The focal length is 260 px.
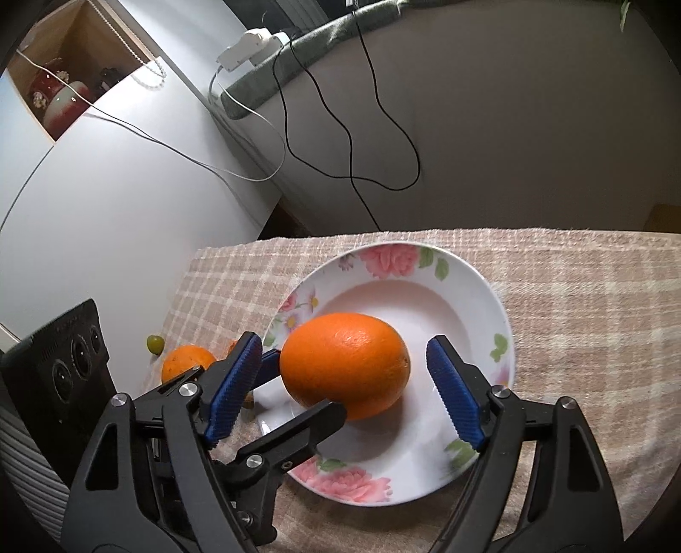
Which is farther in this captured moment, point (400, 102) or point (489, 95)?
point (400, 102)

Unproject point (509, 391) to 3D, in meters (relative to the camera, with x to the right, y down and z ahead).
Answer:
(0.056, 0.041, 0.067)

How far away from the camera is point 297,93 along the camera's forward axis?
38.8cm

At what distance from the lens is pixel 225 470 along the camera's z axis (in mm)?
73

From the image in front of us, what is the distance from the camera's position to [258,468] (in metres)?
0.074

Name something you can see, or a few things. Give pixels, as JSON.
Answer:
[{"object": "open wooden cubby", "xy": [72, 72]}, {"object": "red-and-white jar", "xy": [64, 101]}]

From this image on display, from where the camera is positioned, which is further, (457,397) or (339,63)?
(339,63)

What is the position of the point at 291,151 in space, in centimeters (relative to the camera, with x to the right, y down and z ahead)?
(-11.1, -25.7, 52.6)

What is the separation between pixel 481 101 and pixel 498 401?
429mm

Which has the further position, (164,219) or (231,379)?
(164,219)

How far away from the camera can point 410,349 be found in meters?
0.168

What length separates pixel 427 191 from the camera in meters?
0.524

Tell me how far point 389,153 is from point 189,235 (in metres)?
0.433

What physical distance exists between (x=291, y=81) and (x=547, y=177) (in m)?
0.504

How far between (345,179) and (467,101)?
0.312 meters

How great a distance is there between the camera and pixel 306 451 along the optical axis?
0.087 meters

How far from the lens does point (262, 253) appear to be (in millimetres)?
331

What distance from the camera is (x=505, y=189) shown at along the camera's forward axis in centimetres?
43.6
